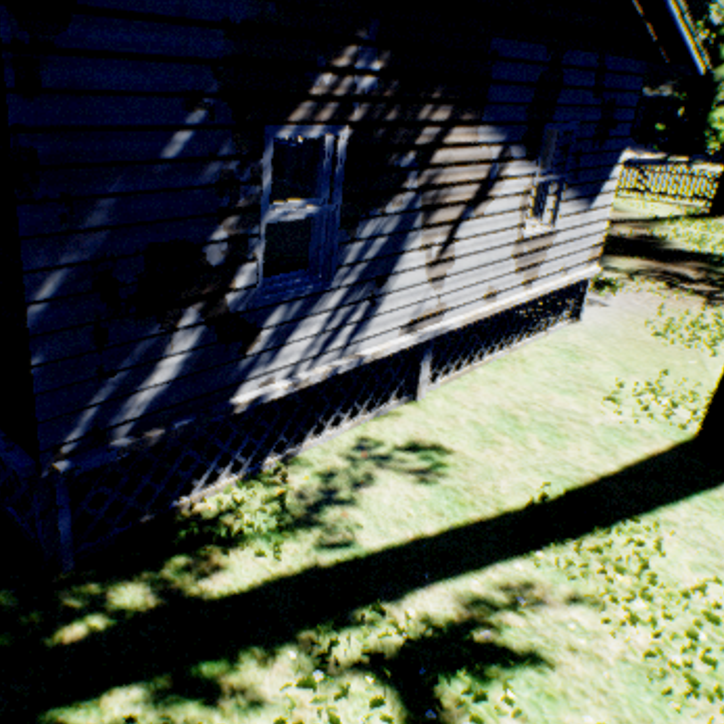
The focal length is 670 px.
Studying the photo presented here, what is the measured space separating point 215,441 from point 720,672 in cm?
460

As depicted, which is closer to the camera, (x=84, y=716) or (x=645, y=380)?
(x=84, y=716)

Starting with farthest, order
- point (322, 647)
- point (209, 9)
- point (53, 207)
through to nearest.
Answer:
1. point (322, 647)
2. point (209, 9)
3. point (53, 207)

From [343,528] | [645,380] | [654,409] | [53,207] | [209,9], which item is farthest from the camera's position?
[645,380]

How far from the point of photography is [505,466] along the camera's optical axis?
780cm

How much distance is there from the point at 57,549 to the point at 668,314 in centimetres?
1210

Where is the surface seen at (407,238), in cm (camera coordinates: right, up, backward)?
(50, 140, -754)

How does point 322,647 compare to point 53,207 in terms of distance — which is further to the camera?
point 322,647

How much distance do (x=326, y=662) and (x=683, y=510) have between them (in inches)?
174

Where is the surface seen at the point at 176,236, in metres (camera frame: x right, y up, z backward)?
(-1.48, 0.99, -5.15)

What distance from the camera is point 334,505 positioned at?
6.75m

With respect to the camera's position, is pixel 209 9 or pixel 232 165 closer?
pixel 209 9

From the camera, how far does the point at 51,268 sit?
445cm

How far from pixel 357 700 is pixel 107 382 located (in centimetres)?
297

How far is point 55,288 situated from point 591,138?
854 cm

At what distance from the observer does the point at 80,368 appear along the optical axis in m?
4.91

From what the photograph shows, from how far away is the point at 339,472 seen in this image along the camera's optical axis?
729 centimetres

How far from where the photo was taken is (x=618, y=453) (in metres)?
8.35

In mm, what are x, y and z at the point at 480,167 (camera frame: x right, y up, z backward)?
(1431, 2389, -8183)

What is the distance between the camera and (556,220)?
10.3 metres

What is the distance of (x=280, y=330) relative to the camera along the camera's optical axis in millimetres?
6462

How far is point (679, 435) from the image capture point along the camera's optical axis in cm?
897

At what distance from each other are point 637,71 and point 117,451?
988 cm
